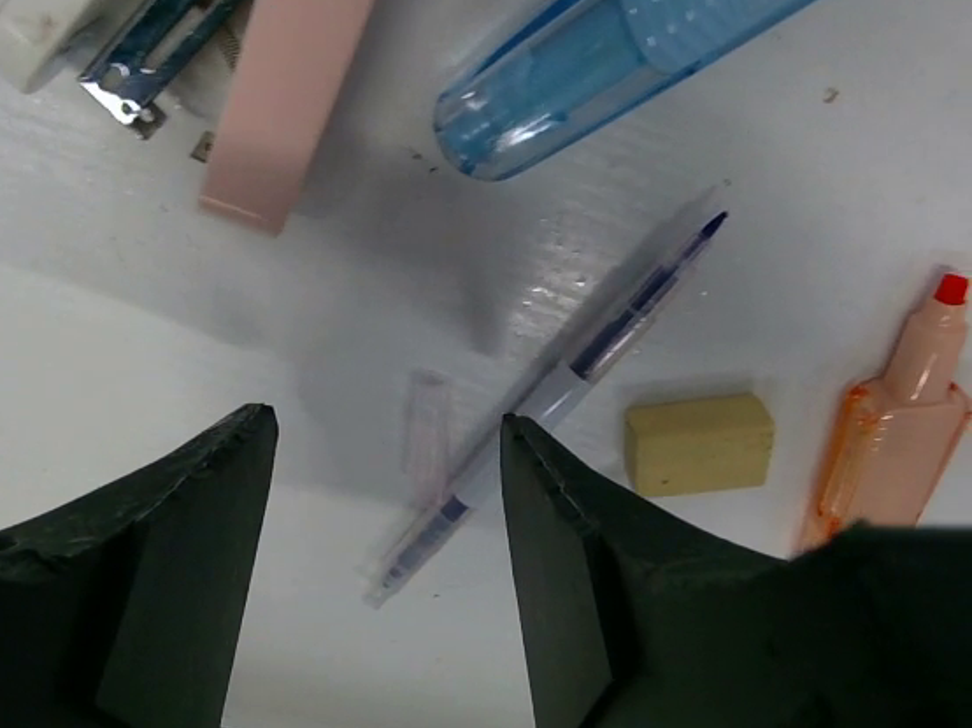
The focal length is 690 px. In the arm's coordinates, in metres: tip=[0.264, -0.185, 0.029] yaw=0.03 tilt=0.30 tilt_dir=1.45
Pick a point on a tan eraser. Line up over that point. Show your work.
Tan eraser: at (693, 446)
Going straight down, the gripper lands at: (382, 375)
Offset right in the picture: about 0.075 m
Offset up in the picture: about -0.013 m
Picture right, in the arm's axes = (cos(yaw), sin(yaw)) = (cos(0.03), sin(0.03)) = (1.000, 0.030)
Picture up, in the arm's axes = (-sin(yaw), cos(yaw)) = (-0.030, 1.000)
Move = offset right * picture right + offset up * picture up = 0.075 * (1.000, 0.030) + (-0.013) * (-0.030, 1.000) = (0.075, -0.011) m
Goal = tip + move = (0.264, -0.185) + (0.075, -0.011) = (0.339, -0.196) m
Distance to move = sqrt(0.075^2 + (-0.011)^2) = 0.076 m
Already lined up (within 0.02 m)? 0.076 >= 0.02, so no
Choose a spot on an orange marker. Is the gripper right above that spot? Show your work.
Orange marker: at (899, 428)
Going straight down, the gripper lands at: (382, 375)
Offset right in the picture: about 0.123 m
Offset up in the picture: about -0.009 m
Picture right, in the arm's axes = (cos(yaw), sin(yaw)) = (cos(0.03), sin(0.03)) = (1.000, 0.030)
Picture up, in the arm's axes = (-sin(yaw), cos(yaw)) = (-0.030, 1.000)
Move = offset right * picture right + offset up * picture up = 0.123 * (1.000, 0.030) + (-0.009) * (-0.030, 1.000) = (0.123, -0.005) m
Goal = tip + move = (0.264, -0.185) + (0.123, -0.005) = (0.387, -0.190) m
Distance to move = sqrt(0.123^2 + (-0.005)^2) = 0.123 m
Lined up (within 0.02 m)? 0.123 >= 0.02, so no
